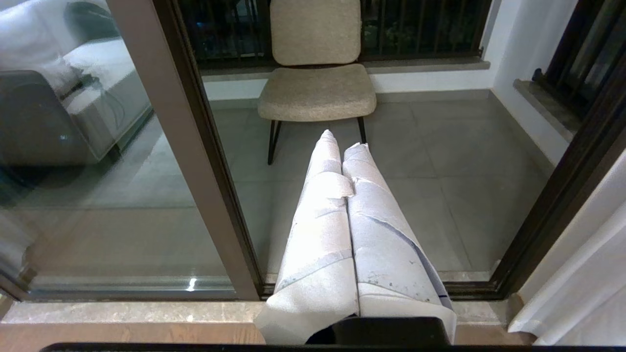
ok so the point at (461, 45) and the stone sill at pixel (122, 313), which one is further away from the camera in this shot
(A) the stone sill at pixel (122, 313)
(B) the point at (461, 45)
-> (B) the point at (461, 45)
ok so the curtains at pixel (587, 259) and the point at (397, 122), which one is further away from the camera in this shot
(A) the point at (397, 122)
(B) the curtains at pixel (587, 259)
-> (A) the point at (397, 122)
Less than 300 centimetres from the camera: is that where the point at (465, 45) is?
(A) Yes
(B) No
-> (A) Yes
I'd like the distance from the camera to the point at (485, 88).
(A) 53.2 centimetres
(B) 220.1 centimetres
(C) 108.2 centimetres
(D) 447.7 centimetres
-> (B) 220.1 centimetres
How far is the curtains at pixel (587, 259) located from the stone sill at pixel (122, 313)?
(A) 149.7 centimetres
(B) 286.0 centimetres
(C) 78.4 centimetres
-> (A) 149.7 centimetres
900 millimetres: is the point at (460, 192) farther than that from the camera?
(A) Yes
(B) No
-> (A) Yes
